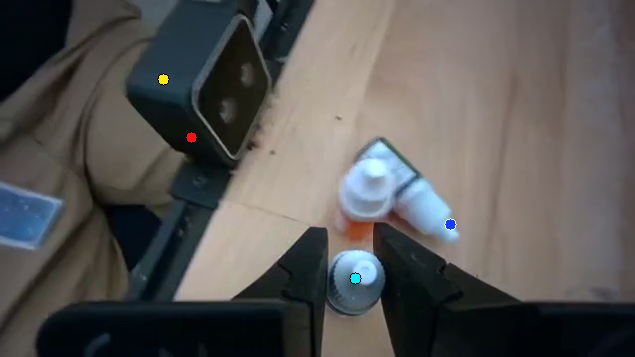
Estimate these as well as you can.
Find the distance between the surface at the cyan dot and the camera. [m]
0.084 meters.
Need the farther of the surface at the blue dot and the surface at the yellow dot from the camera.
The surface at the blue dot.
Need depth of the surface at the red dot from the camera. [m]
0.116 meters.
